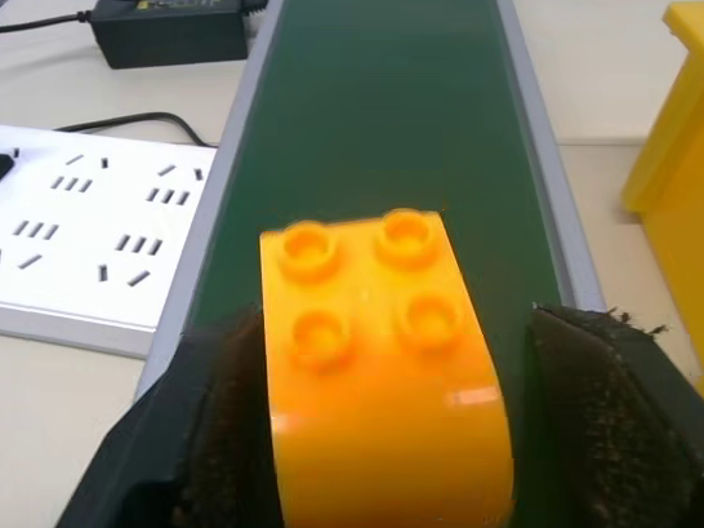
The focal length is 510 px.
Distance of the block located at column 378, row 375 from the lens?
About 7.4 cm
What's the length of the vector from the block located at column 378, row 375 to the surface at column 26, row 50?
About 37.4 cm
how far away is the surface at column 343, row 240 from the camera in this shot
About 9.0 cm
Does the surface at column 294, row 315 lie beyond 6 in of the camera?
No
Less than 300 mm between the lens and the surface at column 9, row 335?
Yes
